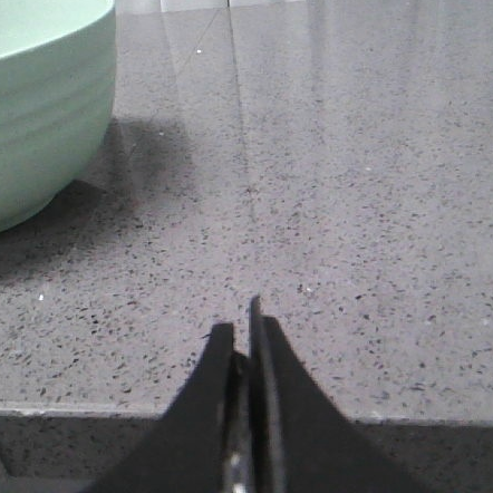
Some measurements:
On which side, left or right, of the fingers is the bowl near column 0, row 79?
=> left
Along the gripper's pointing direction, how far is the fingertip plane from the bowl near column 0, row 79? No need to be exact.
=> 12 cm
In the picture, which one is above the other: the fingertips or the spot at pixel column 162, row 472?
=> the fingertips
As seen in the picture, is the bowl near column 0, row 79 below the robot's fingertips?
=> no
